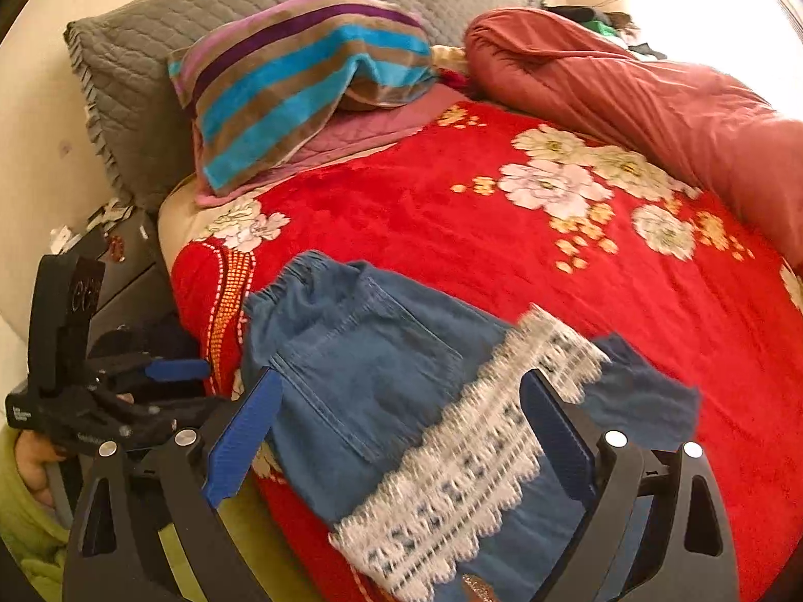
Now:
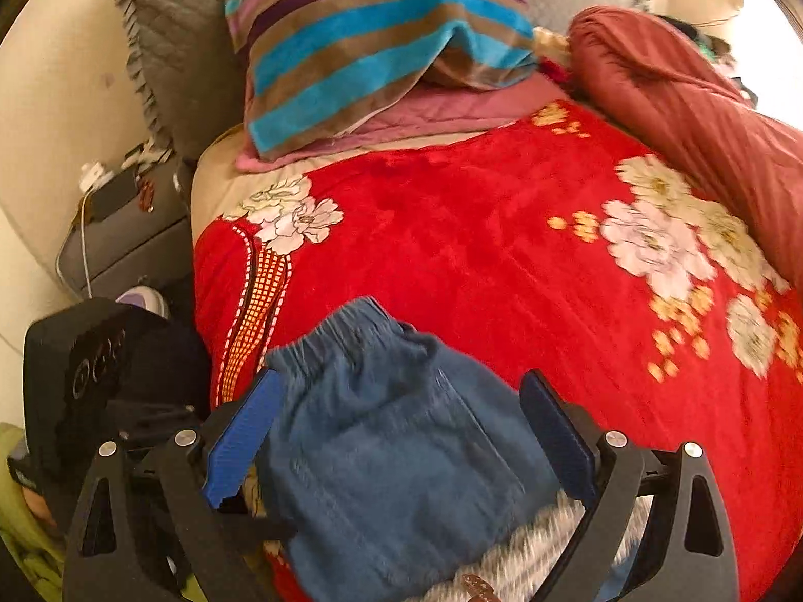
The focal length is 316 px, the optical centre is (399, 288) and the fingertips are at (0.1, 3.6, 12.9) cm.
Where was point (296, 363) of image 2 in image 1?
[265, 294]
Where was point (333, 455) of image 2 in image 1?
[300, 346]
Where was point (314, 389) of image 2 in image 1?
[280, 304]
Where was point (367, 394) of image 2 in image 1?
[320, 301]
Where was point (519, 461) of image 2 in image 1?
[450, 336]
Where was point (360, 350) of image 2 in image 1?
[310, 275]
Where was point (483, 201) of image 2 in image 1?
[397, 187]
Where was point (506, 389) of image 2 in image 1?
[428, 289]
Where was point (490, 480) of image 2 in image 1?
[431, 354]
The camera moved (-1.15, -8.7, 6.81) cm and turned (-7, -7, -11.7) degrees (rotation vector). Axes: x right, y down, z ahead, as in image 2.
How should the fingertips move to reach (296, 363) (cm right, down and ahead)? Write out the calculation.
Match in image 1: (265, 294)
Lens distortion: small
Corrected for the turn = (265, 294) rotated by (7, 7, 11.7) degrees = (313, 233)
Parallax in y = 233 - 363 = -130 px
Pixels from centre = 233 - 288 = -55 px
Depth = (focal length * move down - pixels from centre * move ahead) / parallax = (316 * (-8.7) - (-55) * 6.81) / (-130) = (-2749.2 - (-374.55)) / (-130) = -2374.65 / (-130) = 18.3 cm
Right of the camera ≈ -6.4 cm
Down from the camera ≈ 4.7 cm
Offset = (right, down, depth) - fingertips = (-6.4, 4.7, 18.3) - (0.1, 3.6, 12.9) = (-6.5, 1.1, 5.4) cm
Between the fingers? no
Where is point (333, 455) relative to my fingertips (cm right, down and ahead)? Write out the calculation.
Match in image 1: (300, 346)
Lens distortion: too large to triangulate
Depth by eye ≈ 15.1 cm
Right of the camera ≈ -3.6 cm
Down from the camera ≈ 9.0 cm
Offset = (right, down, depth) - fingertips = (-3.6, 9.0, 15.1) - (0.1, 3.6, 12.9) = (-3.7, 5.4, 2.2) cm
Between the fingers? no
